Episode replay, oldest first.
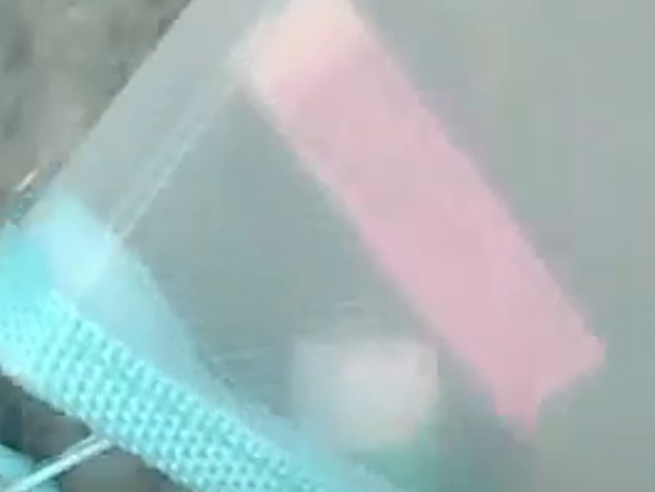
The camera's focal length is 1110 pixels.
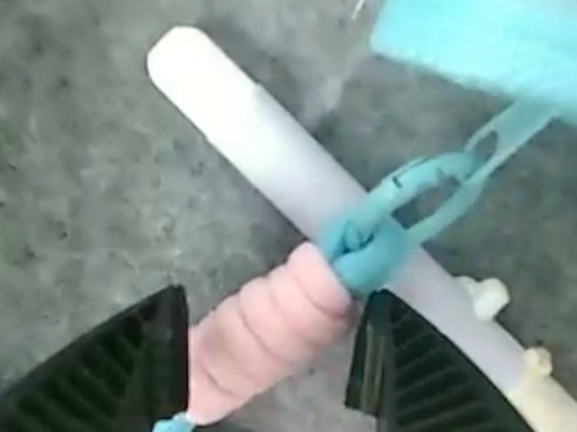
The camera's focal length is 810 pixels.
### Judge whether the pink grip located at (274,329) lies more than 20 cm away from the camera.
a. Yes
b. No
b. No

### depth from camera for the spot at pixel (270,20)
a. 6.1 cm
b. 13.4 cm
b. 13.4 cm

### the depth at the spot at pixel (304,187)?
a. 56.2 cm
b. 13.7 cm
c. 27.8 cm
b. 13.7 cm

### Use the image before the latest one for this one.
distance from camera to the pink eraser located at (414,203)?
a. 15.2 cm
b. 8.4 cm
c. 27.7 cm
a. 15.2 cm

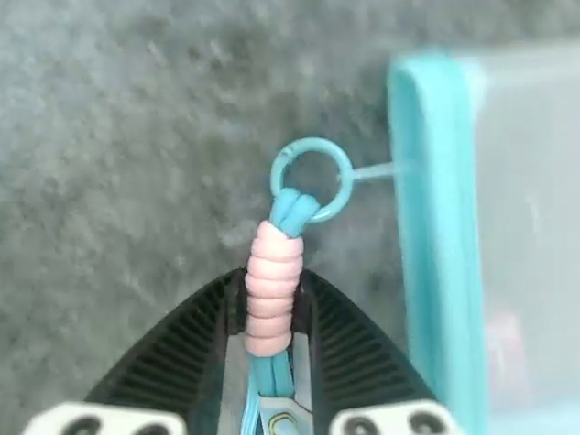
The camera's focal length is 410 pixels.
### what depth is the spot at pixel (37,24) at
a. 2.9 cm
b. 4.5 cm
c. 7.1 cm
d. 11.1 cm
d. 11.1 cm

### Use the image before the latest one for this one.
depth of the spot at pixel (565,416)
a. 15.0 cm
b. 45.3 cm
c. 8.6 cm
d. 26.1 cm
a. 15.0 cm

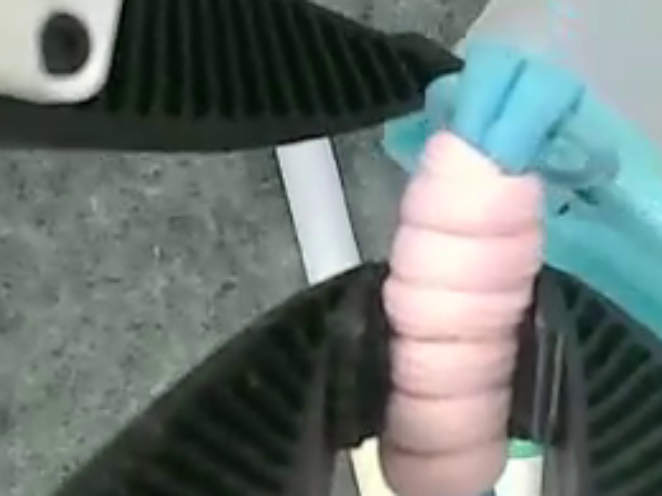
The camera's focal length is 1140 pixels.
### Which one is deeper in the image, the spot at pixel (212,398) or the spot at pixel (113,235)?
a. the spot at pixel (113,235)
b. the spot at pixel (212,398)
a. the spot at pixel (113,235)

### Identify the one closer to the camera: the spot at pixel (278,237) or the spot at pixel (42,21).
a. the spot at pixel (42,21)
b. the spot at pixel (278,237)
a. the spot at pixel (42,21)

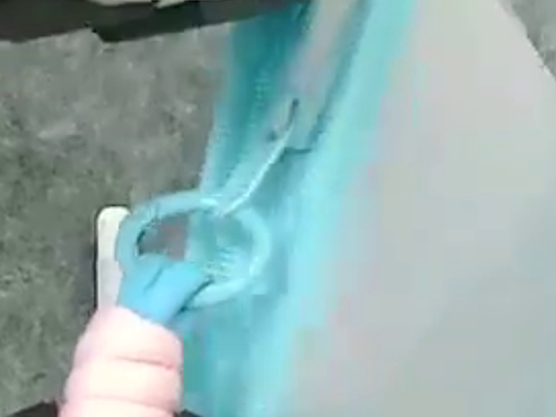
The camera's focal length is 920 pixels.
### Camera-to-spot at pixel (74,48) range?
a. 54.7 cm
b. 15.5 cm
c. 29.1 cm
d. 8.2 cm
c. 29.1 cm

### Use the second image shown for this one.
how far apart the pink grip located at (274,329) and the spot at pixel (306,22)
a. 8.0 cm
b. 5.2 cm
b. 5.2 cm

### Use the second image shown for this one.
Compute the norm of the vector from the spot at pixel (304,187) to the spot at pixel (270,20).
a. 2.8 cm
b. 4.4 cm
a. 2.8 cm

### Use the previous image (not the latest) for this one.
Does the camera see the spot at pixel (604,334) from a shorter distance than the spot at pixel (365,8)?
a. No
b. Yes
b. Yes

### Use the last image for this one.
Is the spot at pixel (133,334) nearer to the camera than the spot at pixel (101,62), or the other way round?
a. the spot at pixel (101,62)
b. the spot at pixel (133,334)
b. the spot at pixel (133,334)

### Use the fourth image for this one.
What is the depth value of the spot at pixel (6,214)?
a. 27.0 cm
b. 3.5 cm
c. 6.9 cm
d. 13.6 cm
a. 27.0 cm

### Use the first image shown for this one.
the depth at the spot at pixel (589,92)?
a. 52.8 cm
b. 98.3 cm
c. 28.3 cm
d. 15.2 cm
d. 15.2 cm

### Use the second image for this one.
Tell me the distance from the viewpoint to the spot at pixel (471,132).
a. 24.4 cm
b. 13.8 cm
b. 13.8 cm

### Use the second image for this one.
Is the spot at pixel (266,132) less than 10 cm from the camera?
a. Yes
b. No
b. No

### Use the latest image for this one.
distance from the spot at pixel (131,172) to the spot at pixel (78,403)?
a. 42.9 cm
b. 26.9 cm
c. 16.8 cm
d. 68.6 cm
c. 16.8 cm

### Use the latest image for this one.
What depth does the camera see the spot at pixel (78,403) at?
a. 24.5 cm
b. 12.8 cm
b. 12.8 cm

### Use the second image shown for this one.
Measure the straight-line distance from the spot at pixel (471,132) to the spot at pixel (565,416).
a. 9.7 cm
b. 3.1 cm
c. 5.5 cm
c. 5.5 cm

